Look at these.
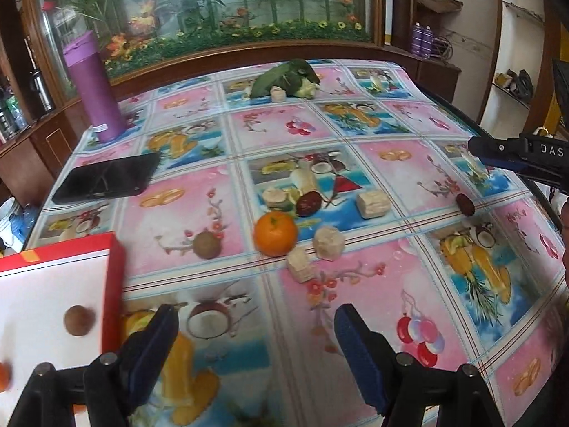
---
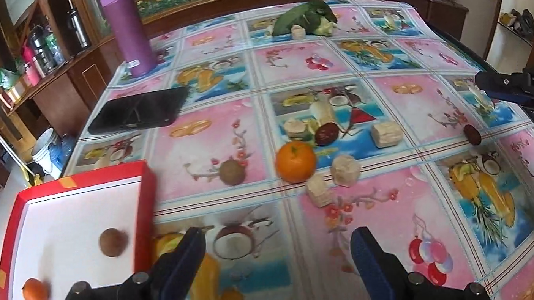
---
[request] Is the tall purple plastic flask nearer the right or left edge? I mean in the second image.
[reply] left
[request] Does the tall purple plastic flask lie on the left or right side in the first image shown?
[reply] left
